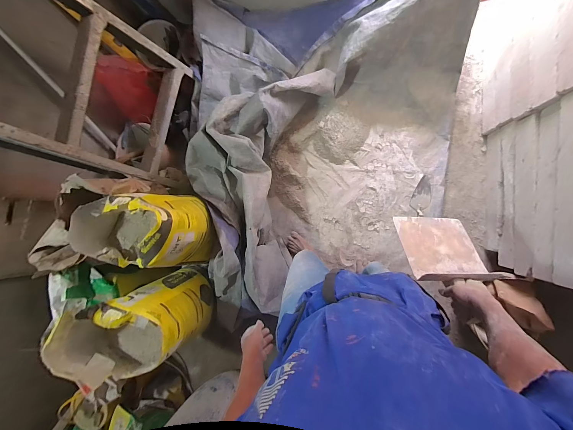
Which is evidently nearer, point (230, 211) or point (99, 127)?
point (230, 211)

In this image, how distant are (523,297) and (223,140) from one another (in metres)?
1.276

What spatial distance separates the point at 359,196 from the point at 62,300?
1.302m

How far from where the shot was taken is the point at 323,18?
129.8 cm

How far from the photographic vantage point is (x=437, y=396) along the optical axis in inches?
7.91

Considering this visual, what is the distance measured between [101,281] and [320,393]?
3.508ft

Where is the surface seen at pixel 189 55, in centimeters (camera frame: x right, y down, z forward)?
(-52.5, -86.5, 138.4)

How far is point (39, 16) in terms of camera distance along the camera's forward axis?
40.67 inches

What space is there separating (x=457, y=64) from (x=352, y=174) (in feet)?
2.092

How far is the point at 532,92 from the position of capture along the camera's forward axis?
909 millimetres

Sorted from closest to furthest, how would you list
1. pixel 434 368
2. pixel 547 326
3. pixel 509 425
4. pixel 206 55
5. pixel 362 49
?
pixel 509 425 < pixel 434 368 < pixel 547 326 < pixel 362 49 < pixel 206 55

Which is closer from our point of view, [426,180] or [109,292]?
[109,292]

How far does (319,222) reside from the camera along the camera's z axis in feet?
4.418

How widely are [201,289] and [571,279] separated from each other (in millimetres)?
1310

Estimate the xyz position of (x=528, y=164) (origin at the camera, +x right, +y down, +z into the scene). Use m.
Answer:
(0.895, -0.187, 0.942)

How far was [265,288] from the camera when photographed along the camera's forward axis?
3.711ft

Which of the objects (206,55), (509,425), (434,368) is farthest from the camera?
(206,55)

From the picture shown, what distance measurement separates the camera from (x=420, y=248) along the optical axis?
71.4cm

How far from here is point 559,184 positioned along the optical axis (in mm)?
808

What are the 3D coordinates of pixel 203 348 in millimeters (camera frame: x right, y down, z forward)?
(-469, 755, 1443)

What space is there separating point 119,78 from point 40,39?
0.976 feet

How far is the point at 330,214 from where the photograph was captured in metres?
1.335
